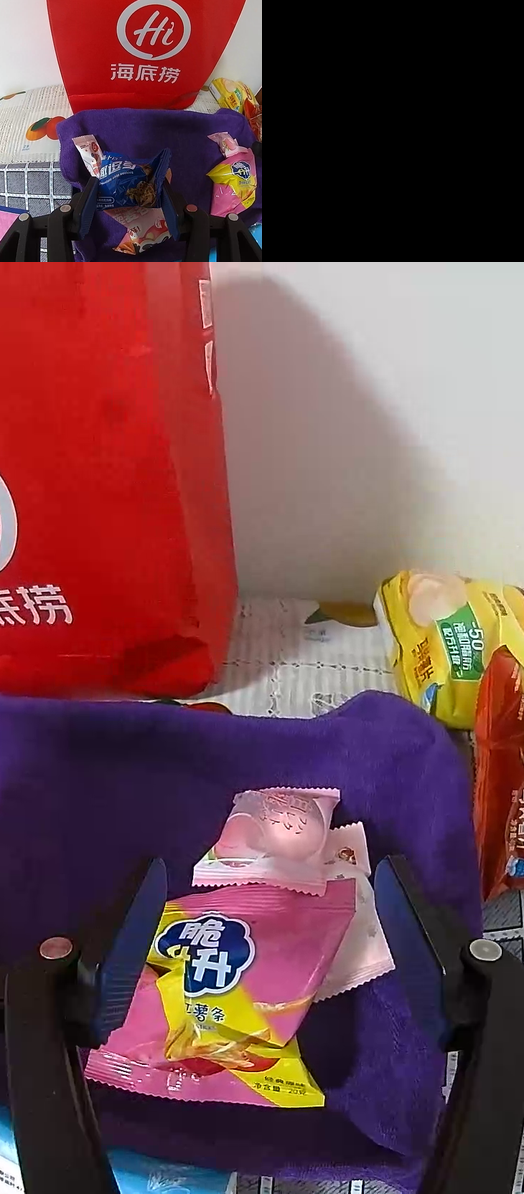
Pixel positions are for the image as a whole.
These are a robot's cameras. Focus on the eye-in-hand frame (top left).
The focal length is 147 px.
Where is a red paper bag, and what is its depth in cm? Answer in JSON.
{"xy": [144, 44], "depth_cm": 13.9}
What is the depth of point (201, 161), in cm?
21.9
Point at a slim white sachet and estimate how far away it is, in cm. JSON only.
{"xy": [88, 154], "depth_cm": 16.5}
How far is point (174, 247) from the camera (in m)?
0.137
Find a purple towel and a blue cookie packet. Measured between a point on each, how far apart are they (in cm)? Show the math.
Purple towel: pixel (178, 142), depth: about 22.8 cm
Blue cookie packet: pixel (128, 182), depth: about 10.5 cm
Gap across the image: about 8.7 cm
Depth gap = 22.8 - 10.5 = 12.3 cm
Total distance = sqrt(gap across the image^2 + depth gap^2) = sqrt(8.7^2 + 12.3^2) = 15.1 cm
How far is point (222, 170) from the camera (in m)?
0.181
